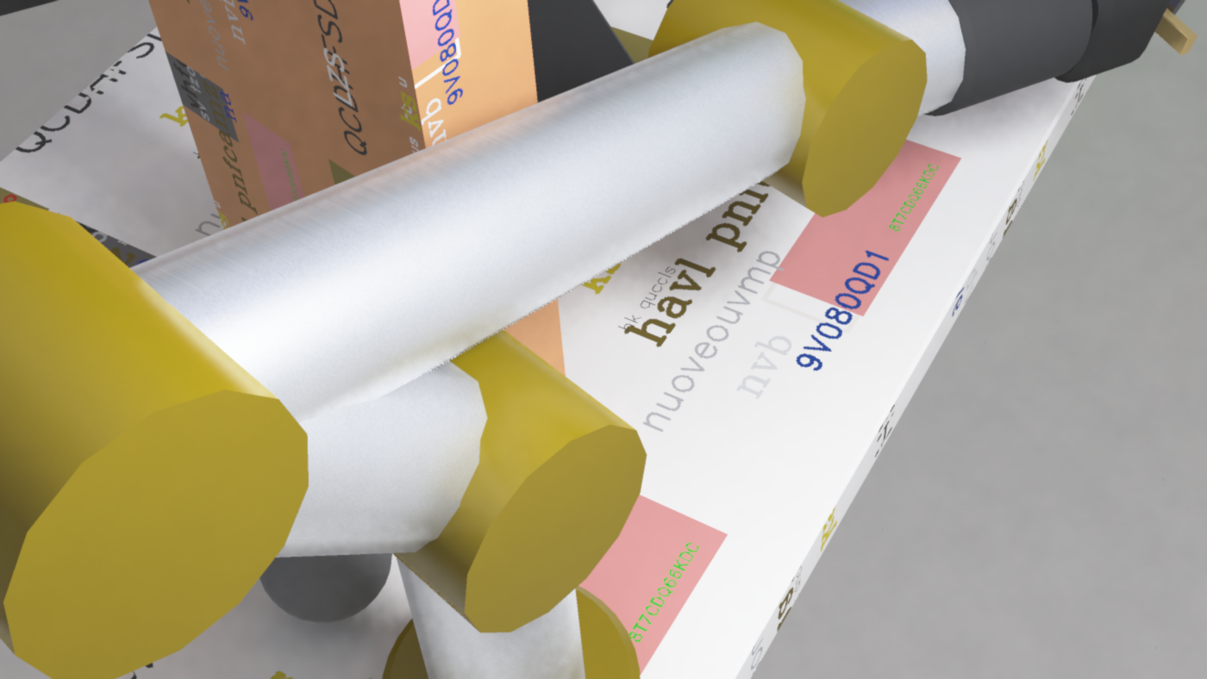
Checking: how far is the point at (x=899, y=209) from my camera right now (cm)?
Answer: approximately 82.2 centimeters
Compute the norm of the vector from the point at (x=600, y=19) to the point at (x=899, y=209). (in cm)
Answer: approximately 21.8 centimeters
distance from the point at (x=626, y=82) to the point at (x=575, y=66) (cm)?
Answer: approximately 36.2 centimeters
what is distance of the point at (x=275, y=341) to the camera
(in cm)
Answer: approximately 38.4 centimeters
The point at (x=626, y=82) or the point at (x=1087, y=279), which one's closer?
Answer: the point at (x=626, y=82)
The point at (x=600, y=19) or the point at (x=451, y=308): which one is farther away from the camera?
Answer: the point at (x=600, y=19)
